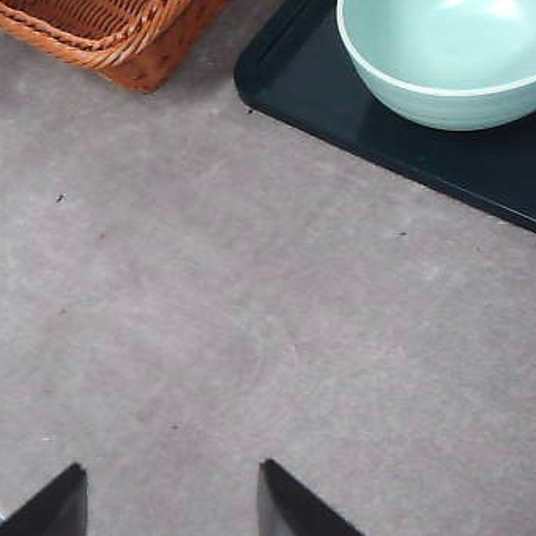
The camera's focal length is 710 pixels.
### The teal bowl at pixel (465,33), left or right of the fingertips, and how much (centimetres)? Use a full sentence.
The sideways correction needed to align the end effector with the teal bowl at pixel (465,33) is 15.4 centimetres to the right.

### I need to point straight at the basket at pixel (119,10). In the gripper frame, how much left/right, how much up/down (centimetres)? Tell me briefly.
Move 3.3 centimetres to the left and 9.0 centimetres up.

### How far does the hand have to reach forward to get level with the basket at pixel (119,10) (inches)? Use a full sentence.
For the fingertips to be even with the basket at pixel (119,10), the arm must advance 15.9 inches.

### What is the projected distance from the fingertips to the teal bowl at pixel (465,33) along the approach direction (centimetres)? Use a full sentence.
Projected onto the approach axis, the distance from the fingertips to the teal bowl at pixel (465,33) comes to 29.4 centimetres.

